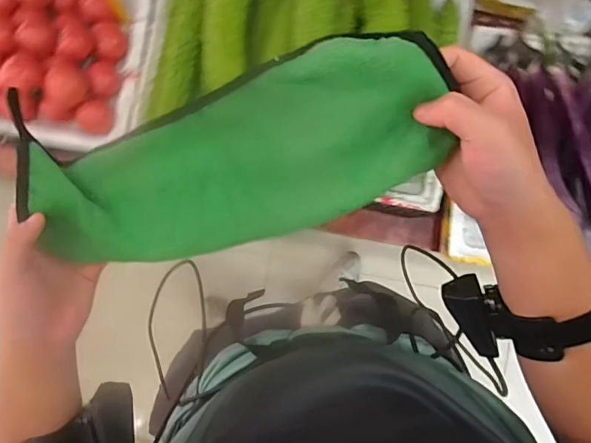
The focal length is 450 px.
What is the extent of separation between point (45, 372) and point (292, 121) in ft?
0.912

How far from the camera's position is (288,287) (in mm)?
1521

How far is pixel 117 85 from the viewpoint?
0.831 m

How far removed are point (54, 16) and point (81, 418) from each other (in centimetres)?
78.5

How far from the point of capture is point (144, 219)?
0.369m

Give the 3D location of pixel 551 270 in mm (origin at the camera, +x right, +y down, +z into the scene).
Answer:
(176, 34, 337)

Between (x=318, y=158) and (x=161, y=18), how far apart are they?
2.300 ft

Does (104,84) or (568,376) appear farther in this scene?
(104,84)

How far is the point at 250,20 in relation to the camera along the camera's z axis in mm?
759

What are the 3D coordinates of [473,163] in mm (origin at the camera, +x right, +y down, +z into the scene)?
(116, -39, 312)

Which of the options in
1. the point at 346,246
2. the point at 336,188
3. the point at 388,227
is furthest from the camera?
the point at 346,246

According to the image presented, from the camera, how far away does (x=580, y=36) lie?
889mm

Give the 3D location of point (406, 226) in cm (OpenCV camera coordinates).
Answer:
(21.5, 0.9, 93.3)

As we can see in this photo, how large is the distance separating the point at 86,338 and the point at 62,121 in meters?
0.660

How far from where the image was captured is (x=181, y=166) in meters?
0.369

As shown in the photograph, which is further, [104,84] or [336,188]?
[104,84]

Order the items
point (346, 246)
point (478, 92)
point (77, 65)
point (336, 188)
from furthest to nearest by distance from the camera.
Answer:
point (346, 246)
point (77, 65)
point (336, 188)
point (478, 92)

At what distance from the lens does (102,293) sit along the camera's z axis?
1.251 metres

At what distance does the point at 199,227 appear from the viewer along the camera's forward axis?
1.220ft

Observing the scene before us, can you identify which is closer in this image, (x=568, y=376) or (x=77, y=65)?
(x=568, y=376)

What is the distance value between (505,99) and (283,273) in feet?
4.071

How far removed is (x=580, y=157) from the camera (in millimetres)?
816

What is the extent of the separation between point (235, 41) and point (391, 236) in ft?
1.576
